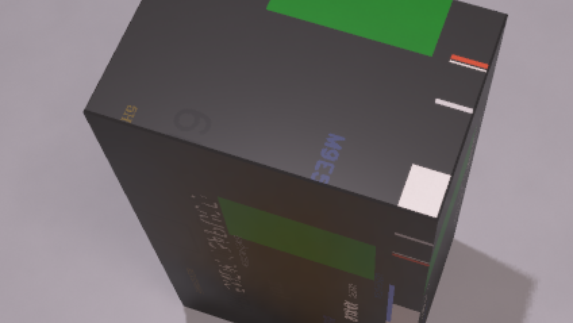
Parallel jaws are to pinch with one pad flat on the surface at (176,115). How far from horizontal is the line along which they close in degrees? 90 degrees.
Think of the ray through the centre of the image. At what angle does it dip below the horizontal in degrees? 62 degrees.
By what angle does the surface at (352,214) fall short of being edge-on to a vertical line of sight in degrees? 0 degrees.
